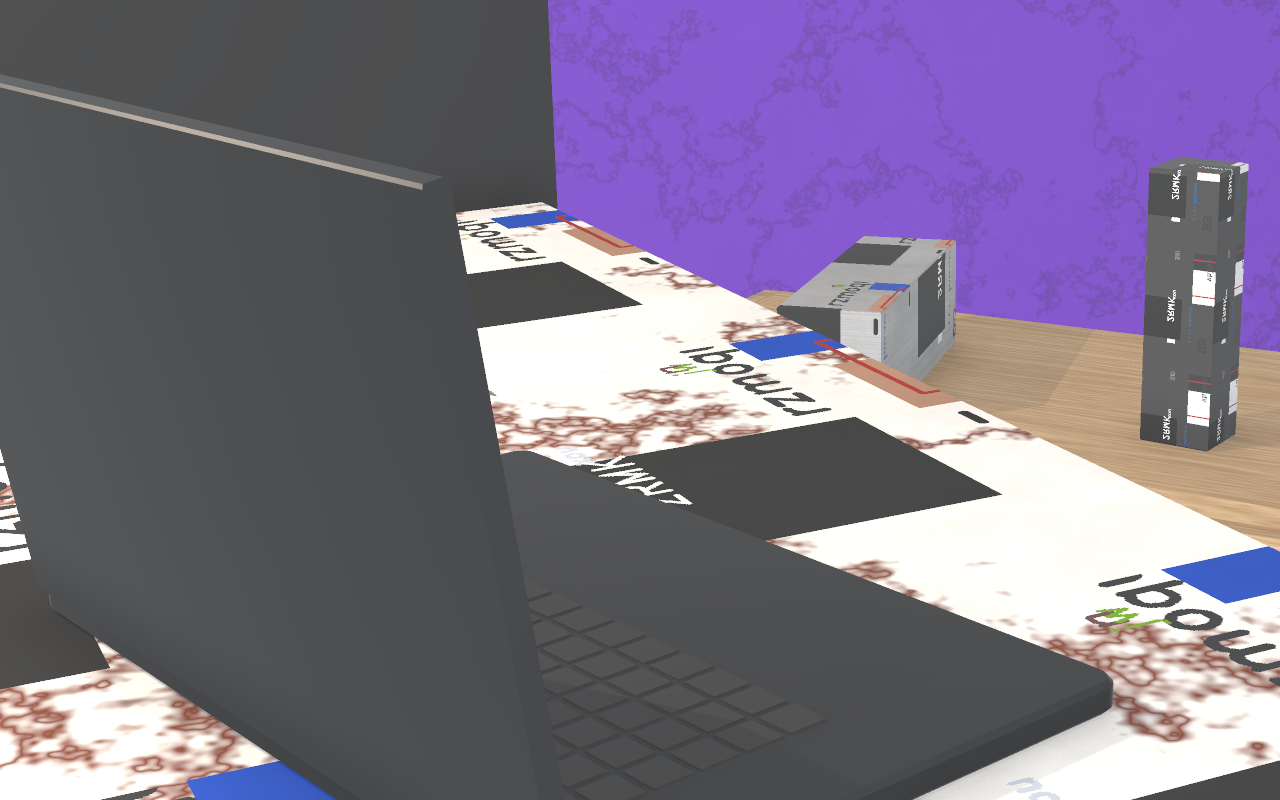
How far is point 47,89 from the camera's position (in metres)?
0.678

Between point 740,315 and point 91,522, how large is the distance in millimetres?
548

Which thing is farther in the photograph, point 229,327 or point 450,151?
point 450,151

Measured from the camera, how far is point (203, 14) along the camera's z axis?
1.449m

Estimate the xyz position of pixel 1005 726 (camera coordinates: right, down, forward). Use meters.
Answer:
(0.119, 0.106, 0.695)

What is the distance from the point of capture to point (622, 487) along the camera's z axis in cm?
93.2

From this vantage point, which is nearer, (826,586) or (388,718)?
(388,718)

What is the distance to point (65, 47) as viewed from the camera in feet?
4.651

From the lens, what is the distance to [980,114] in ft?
10.081

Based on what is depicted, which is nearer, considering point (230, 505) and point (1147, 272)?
point (230, 505)

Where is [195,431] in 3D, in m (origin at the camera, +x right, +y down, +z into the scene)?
(-0.139, 0.010, 0.670)

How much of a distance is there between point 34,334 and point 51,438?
0.044 metres

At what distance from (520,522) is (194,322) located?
0.276 m

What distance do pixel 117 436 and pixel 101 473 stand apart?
0.031 m

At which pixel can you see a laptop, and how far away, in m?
(362,519), 0.598 m

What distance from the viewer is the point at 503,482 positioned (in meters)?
0.543

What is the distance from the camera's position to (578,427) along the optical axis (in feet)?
3.464

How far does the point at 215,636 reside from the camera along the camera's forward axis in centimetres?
71.9
